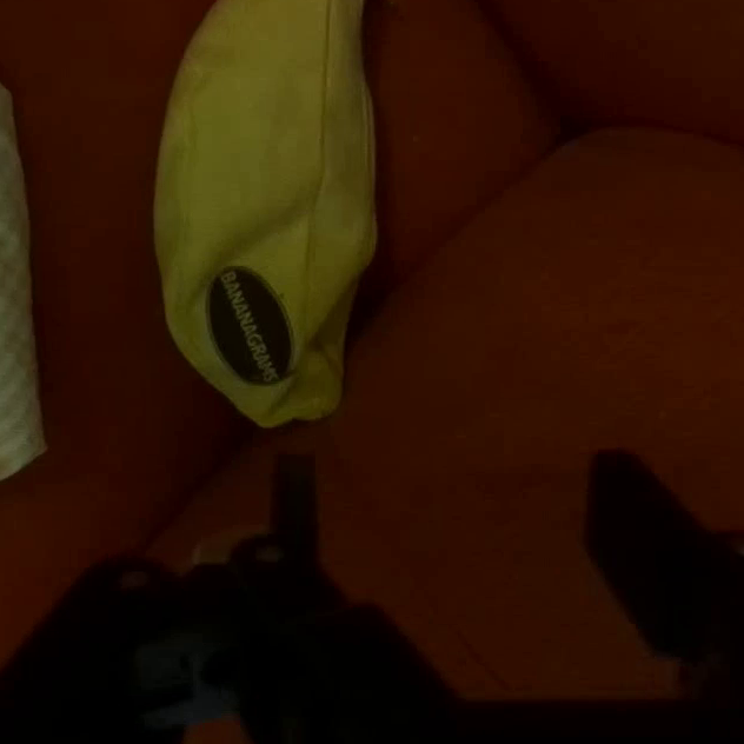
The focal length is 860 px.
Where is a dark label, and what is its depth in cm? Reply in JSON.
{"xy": [246, 316], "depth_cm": 34.8}
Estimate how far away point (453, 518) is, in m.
0.31
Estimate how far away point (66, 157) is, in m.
0.35
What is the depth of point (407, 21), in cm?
37.2
